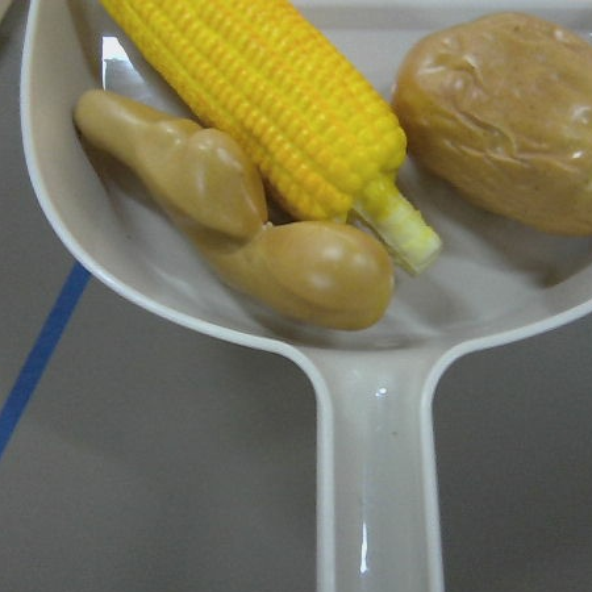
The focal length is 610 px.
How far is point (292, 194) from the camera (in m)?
0.21
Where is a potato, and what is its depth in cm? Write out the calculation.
Pixel: (512, 108)
Edge pixels: (494, 212), (562, 27)
Span in the image = √((562 − 494)² + (212 − 27)²) = 197 px
True span ≈ 6.4 cm
Depth = focal length × true span / span in the image = 610 × 6.4 / 197 = 19.8 cm
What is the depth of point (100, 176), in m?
0.22
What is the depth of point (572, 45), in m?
0.20
